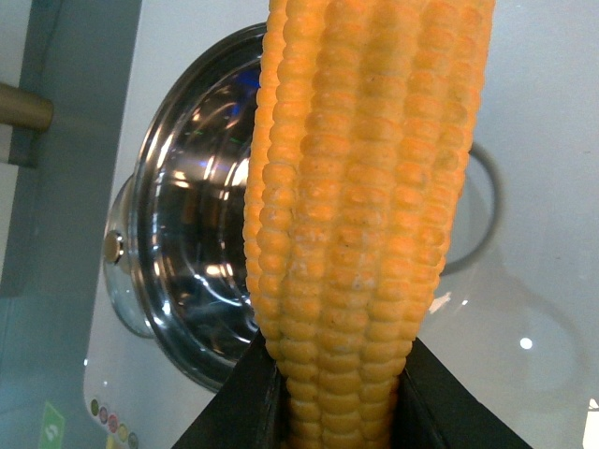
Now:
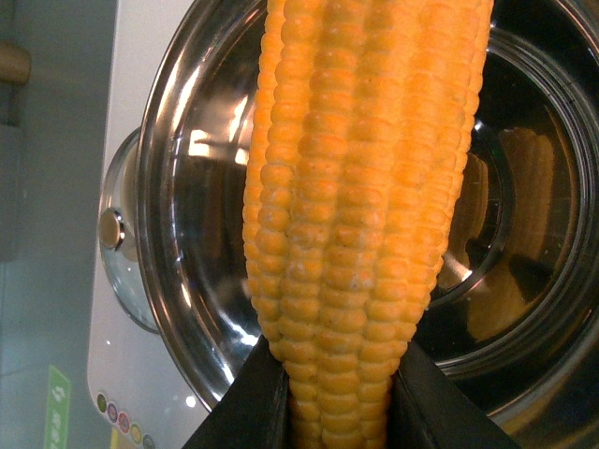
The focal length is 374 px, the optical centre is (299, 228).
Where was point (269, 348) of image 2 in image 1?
on the gripper
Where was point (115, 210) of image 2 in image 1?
[117, 232]
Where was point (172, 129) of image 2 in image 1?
[157, 167]
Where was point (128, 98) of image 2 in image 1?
[134, 144]
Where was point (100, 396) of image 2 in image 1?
[94, 401]
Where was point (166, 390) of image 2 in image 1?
[151, 390]
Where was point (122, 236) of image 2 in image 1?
[121, 253]
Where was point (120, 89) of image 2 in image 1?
[128, 137]
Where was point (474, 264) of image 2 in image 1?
hidden
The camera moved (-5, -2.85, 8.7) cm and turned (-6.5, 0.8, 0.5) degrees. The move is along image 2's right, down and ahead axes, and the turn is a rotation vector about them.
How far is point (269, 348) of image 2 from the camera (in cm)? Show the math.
Same point in image 1: it moves with the camera, so can't triangulate
Estimated depth: about 7.4 cm
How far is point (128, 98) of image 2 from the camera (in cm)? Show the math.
Same point in image 1: (134, 144)
Lens distortion: small
Corrected for the turn = (134, 144) rotated by (6.5, -0.8, -0.5) degrees = (121, 99)
Parallax in x = 121 - 128 = -7 px, too small to triangulate
Estimated depth: about 45.7 cm
